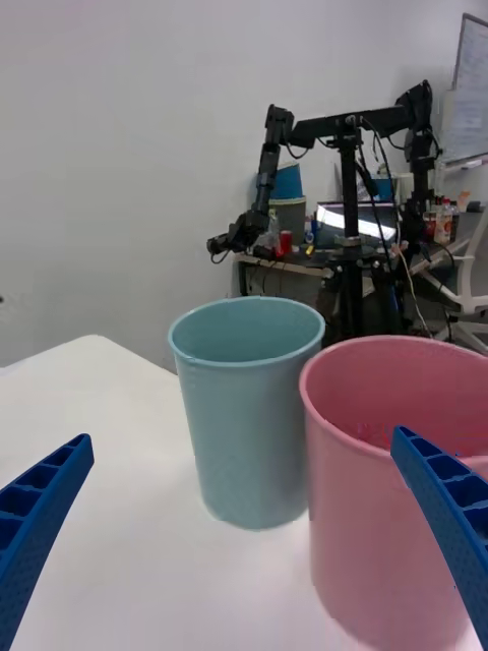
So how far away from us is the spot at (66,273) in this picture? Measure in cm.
138.0
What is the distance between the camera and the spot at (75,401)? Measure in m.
0.712
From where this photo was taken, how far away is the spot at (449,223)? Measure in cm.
184.8
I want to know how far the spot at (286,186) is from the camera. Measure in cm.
190.3
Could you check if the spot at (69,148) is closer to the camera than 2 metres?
Yes
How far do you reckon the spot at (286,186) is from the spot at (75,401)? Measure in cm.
152.8
